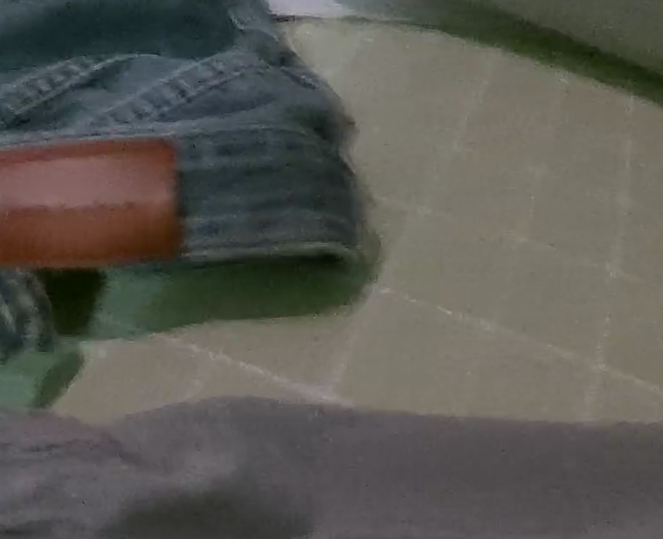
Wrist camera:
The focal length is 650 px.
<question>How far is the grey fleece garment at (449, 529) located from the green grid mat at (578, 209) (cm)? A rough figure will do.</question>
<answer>Around 16 cm, point to point.</answer>
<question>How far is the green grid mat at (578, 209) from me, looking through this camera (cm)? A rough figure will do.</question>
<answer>Its depth is about 26 cm.</answer>
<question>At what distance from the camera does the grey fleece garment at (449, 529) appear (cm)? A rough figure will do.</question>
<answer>That's 15 cm.</answer>
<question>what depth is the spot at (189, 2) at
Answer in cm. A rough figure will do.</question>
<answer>I'd say 23 cm.</answer>
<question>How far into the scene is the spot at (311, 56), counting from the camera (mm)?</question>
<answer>357 mm.</answer>
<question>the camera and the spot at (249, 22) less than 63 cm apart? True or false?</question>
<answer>True.</answer>
